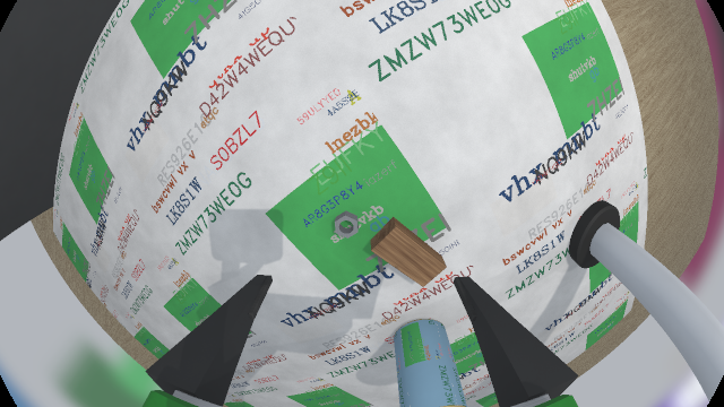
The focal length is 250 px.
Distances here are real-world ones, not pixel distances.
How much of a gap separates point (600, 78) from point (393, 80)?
9.34 inches

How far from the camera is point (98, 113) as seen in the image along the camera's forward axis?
0.568 feet

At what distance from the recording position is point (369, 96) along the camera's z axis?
181mm

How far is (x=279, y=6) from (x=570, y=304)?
52.7 centimetres

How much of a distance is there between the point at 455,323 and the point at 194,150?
13.88 inches

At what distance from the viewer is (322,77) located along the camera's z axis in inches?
6.89

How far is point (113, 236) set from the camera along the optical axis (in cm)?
24.1

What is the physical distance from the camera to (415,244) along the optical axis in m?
0.206

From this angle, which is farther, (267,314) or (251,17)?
(267,314)

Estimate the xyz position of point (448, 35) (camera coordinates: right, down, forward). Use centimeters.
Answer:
(6.9, -13.4, 15.9)

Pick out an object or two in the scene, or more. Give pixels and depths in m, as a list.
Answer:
- can (427, 366): 0.203 m
- block (407, 252): 0.209 m
- nut (344, 230): 0.219 m

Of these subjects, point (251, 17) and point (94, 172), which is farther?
point (94, 172)

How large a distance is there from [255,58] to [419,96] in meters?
0.138

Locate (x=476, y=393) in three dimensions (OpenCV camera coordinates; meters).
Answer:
(0.238, 0.396, 0.372)

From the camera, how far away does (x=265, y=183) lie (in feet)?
0.684

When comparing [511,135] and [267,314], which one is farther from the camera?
[267,314]

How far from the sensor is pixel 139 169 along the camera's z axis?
20.2 cm

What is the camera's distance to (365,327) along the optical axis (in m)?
0.275
